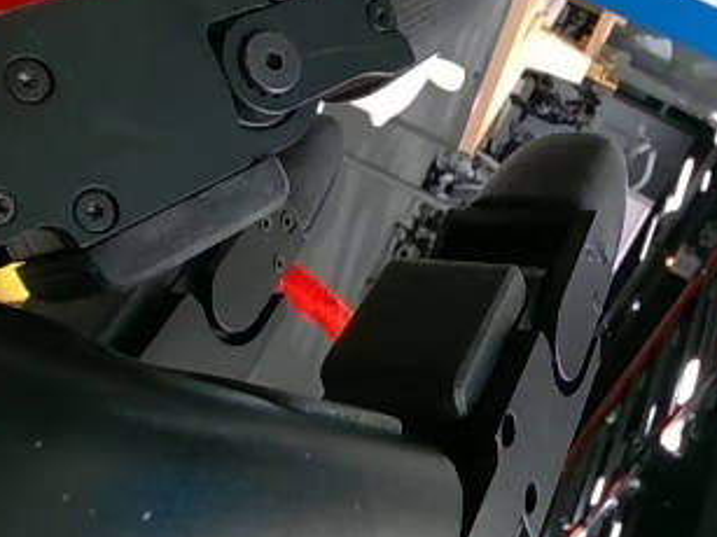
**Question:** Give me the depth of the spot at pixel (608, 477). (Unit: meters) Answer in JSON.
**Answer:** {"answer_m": 4.579}

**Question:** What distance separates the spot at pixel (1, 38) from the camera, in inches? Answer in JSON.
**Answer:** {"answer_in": 3.1}

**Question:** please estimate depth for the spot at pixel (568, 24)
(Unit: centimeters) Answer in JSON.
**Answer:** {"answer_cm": 146.9}

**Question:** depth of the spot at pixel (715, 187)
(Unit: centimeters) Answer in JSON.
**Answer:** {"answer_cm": 470.4}

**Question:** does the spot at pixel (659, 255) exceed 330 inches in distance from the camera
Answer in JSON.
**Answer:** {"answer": false}

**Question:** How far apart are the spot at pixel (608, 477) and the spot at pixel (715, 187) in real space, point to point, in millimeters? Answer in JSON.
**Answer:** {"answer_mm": 1611}

